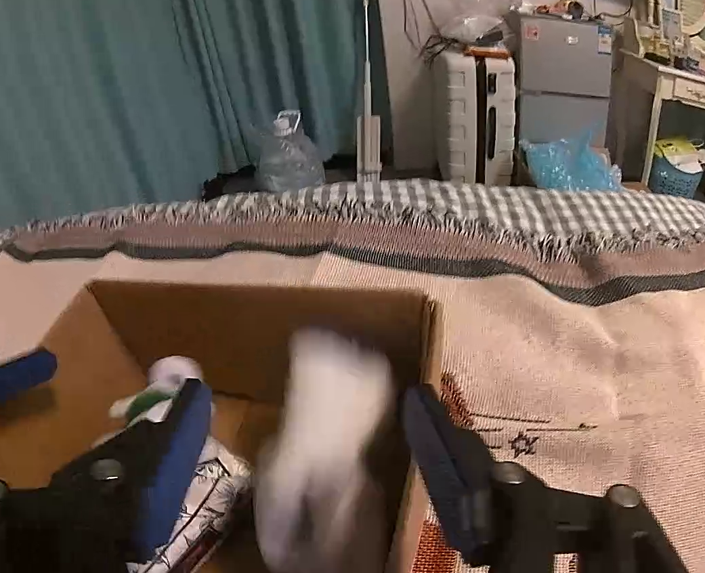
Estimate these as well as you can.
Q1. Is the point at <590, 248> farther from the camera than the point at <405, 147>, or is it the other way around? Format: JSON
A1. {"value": "point at <405, 147>"}

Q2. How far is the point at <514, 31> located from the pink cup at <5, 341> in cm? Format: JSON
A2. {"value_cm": null}

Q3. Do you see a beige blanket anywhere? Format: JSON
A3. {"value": true}

